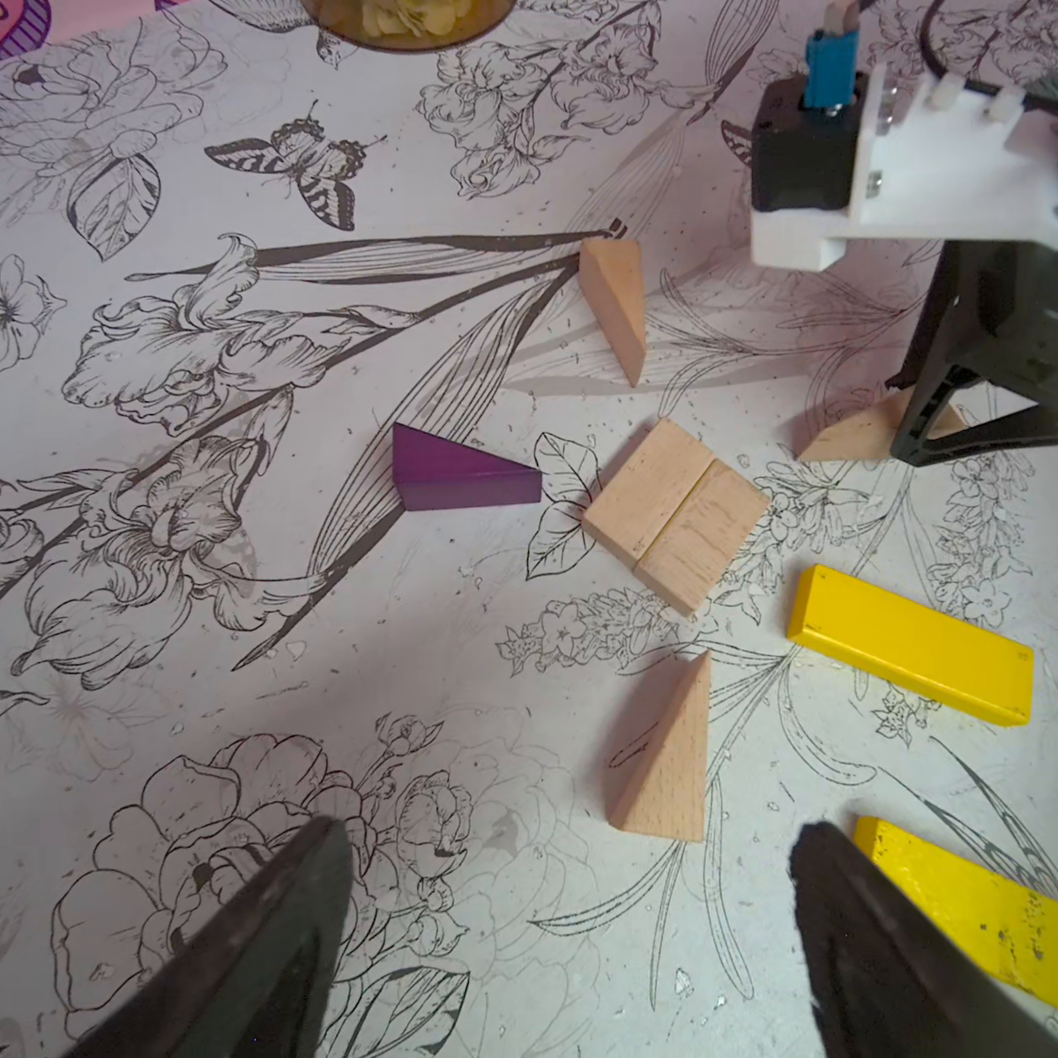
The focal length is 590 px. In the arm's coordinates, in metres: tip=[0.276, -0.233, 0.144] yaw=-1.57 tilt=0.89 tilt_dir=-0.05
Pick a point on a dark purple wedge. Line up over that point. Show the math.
Dark purple wedge: pixel (458, 471)
Going straight down, the gripper lands at: (551, 826)
Gap right in the image ~ -0.040 m
Gap up in the image ~ 0.119 m
Image right, in the arm's axes = (cos(yaw), sin(yaw)) = (cos(-1.57), sin(-1.57)) = (0.001, -1.000)
Image up, in the arm's axes = (-sin(yaw), cos(yaw)) = (1.000, 0.001)
Move = gap right * image right + gap up * image up = -0.040 * (0.001, -1.000) + 0.119 * (1.000, 0.001) = (0.119, 0.040) m
Target = tip + move = (0.276, -0.233) + (0.119, 0.040) = (0.395, -0.193) m
Distance to move = sqrt(0.119**2 + 0.040**2) = 0.126 m
Lined up already (within 0.02 m)? 0.126 >= 0.02, so no
